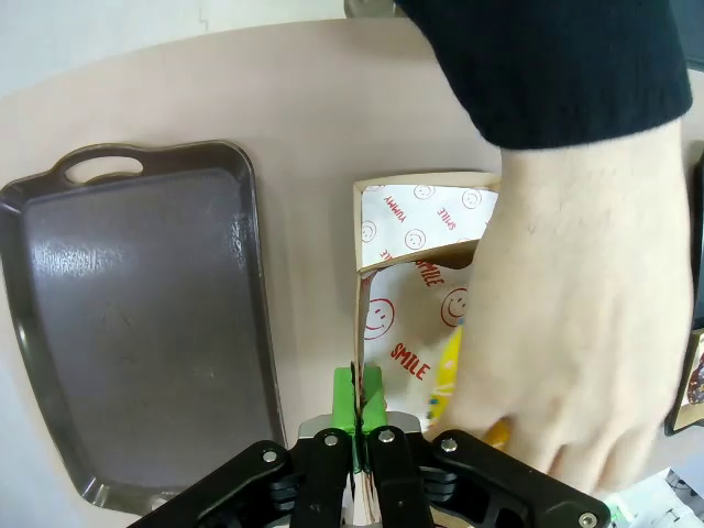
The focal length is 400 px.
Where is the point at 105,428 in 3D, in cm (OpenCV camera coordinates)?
(-27.0, 17.4, 35.5)

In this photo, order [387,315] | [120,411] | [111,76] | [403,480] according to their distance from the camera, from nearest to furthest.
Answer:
1. [403,480]
2. [387,315]
3. [111,76]
4. [120,411]

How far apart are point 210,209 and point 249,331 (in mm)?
111

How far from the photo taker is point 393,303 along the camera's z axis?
0.147 metres

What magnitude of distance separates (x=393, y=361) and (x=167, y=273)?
0.825 feet

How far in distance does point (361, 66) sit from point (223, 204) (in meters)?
0.164

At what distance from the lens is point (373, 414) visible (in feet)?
0.373

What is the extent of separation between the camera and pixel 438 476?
0.301 ft

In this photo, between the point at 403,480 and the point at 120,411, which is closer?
the point at 403,480

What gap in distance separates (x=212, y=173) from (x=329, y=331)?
0.169 meters

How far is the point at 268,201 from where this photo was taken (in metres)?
0.323

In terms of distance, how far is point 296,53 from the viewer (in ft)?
0.986

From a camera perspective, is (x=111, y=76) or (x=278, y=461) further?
(x=111, y=76)

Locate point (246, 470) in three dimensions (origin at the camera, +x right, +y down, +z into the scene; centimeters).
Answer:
(-2.5, 4.9, 8.7)

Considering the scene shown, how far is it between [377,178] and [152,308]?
0.231 metres

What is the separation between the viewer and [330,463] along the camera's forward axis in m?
0.091

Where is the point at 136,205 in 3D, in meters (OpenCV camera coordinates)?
(-0.188, -0.057, 0.313)

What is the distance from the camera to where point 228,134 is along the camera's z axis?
311mm

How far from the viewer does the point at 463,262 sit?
15.2 cm

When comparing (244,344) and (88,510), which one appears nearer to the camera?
(244,344)

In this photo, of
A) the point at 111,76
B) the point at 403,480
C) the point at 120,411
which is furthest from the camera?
the point at 120,411

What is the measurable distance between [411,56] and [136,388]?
0.404 meters

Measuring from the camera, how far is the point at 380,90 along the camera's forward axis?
310 mm
